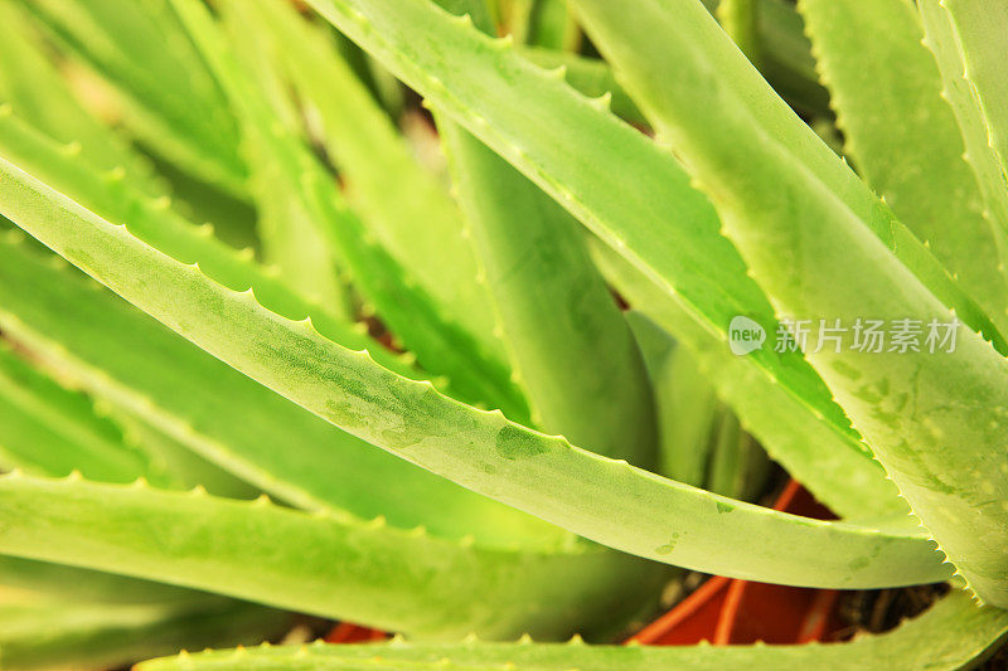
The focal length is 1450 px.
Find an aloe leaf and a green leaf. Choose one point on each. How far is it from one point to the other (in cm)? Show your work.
Aloe leaf: at (555, 309), depth ≈ 65.4 cm
Green leaf: at (766, 409), depth ≈ 64.2 cm
Difference in the image plane ≈ 10.3 cm
Depth difference = 65.4 - 64.2 = 1.2 cm
Total distance = sqrt(difference in the image plane^2 + depth difference^2) = sqrt(10.3^2 + 1.2^2) = 10.4 cm
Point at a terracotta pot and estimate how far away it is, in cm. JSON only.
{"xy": [751, 604], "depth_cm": 68.2}
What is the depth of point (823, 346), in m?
0.470
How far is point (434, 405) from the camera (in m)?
0.521
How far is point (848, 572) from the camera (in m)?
0.572
